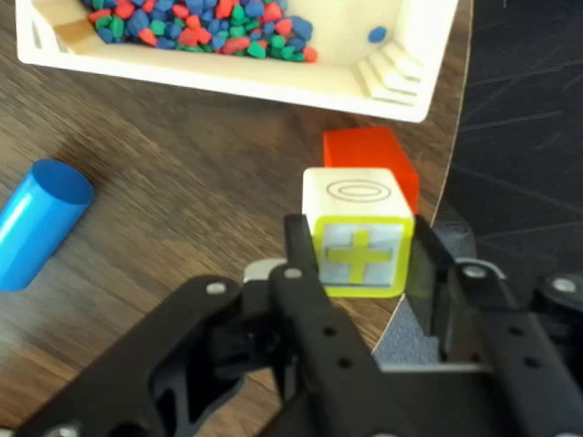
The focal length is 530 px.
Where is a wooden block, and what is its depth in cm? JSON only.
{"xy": [355, 205], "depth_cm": 15.4}
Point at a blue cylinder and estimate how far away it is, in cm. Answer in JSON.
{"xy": [51, 198], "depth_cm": 22.5}
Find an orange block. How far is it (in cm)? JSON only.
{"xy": [364, 146], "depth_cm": 21.5}
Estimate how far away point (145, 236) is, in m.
0.264
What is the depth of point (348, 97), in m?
0.170
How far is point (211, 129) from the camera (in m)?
0.240
